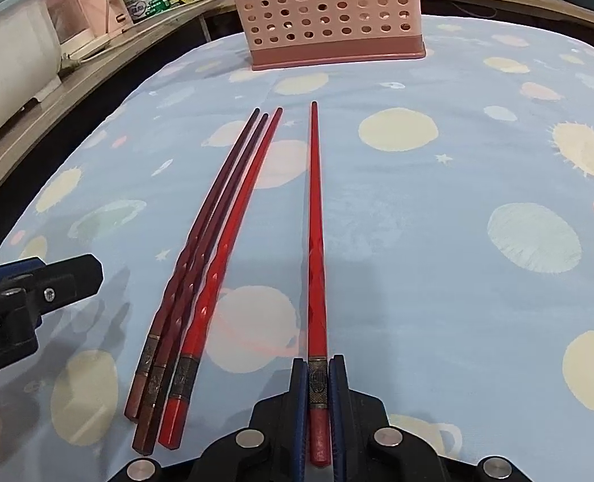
What distance separates pixel [127, 83] from the camera? 47.3 centimetres
Depth to pixel [115, 297], please. 17.7 centimetres
Which is farther away in this picture, pixel [535, 302] or pixel [526, 78]? pixel [526, 78]
How far off is pixel [540, 131] from pixel [535, 302]? 14.3 centimetres
Pixel [115, 297] and pixel [374, 428]: distance? 15.8 centimetres
